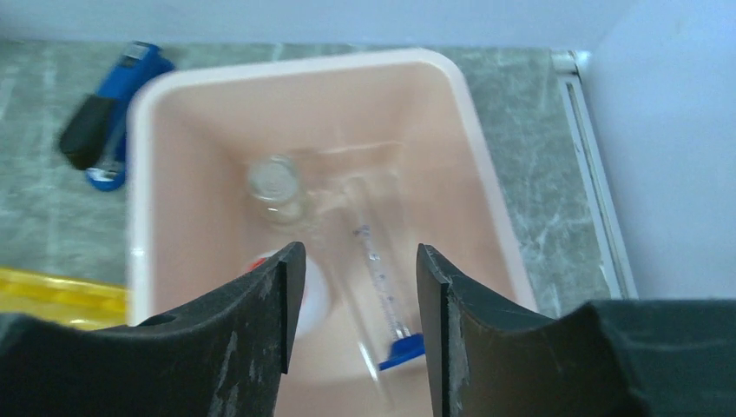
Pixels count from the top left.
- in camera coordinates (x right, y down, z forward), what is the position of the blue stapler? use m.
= -0.233, -0.066, 0.326
